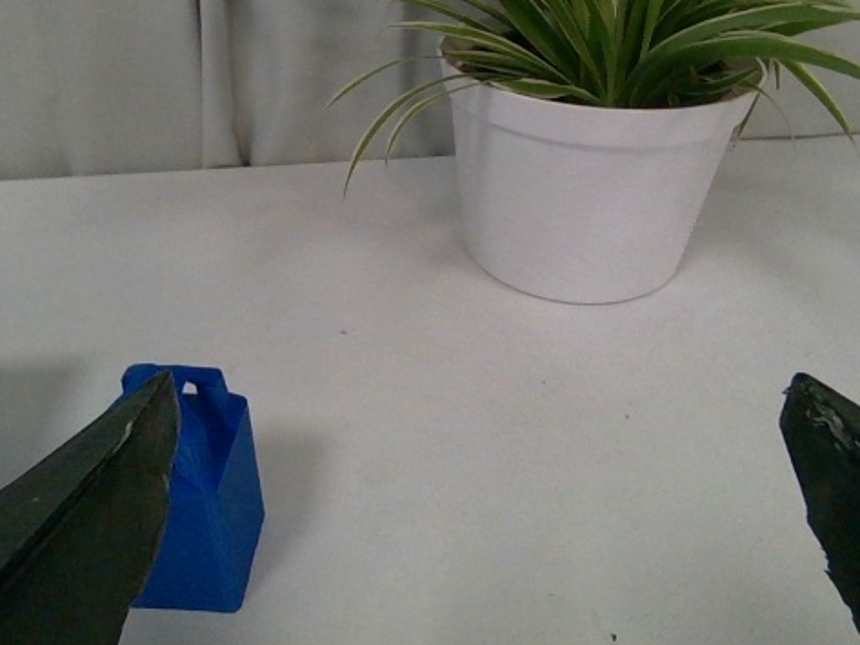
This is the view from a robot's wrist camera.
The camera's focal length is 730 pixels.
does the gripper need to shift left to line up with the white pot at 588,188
no
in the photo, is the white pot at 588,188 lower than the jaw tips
no
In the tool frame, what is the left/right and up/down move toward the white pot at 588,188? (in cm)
right 8.6 and down 10.3
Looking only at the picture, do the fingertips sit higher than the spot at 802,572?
yes
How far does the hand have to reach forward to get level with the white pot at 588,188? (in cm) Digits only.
26.3
